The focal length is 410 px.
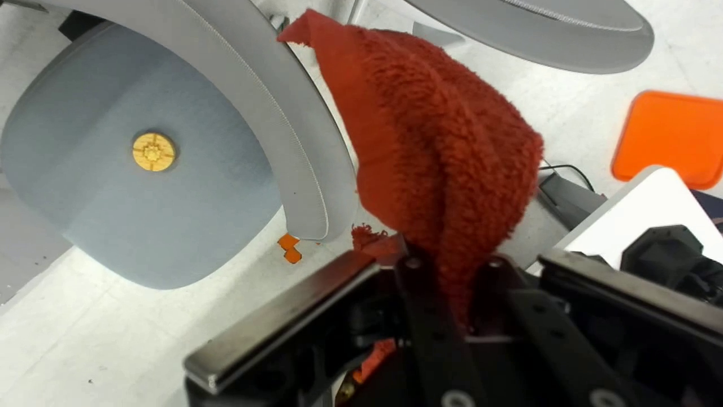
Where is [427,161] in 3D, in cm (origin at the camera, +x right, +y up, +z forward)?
(2.3, 1.4, 14.4)

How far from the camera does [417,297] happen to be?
0.345 feet

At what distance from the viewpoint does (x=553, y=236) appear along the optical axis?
1405 millimetres

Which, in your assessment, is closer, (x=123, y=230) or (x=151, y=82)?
(x=151, y=82)

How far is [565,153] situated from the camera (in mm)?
1328

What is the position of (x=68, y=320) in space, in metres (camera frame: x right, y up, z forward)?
(-0.937, -0.375, 1.332)

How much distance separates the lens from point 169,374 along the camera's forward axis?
145.2 centimetres

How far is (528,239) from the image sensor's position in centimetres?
139.9

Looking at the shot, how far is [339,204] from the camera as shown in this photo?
435 millimetres

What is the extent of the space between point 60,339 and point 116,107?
3.339 ft

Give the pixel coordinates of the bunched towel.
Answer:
[441,141]

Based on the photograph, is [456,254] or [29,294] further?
[29,294]

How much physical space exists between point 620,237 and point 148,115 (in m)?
0.877

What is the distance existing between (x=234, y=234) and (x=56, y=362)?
1037 millimetres

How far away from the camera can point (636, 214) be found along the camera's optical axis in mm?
728

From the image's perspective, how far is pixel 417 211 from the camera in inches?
5.73

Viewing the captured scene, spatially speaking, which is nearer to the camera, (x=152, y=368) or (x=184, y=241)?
(x=184, y=241)

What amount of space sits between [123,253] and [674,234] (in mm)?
1036

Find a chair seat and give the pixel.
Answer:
[113, 214]

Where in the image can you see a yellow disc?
[153, 152]
